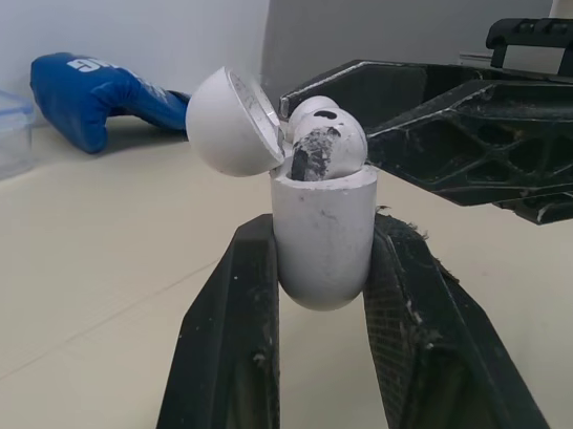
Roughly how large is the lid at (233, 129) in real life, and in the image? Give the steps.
Physical size: about 2.0 cm
Opposite edges: (208, 78), (256, 174)
Size in pixels = sqrt((256 - 208)^2 + (174 - 78)^2) = 107 px
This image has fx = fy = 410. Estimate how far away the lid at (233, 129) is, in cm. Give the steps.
Depth = focal length * physical size / size in pixels = 410 * 2.0 / 107 = 7.7 cm
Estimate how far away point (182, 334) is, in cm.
6.3
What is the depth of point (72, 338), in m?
0.260
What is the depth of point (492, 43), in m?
0.127
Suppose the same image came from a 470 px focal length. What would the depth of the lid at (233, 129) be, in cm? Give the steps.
Depth = focal length * physical size / size in pixels = 470 * 2.0 / 107 = 8.8 cm
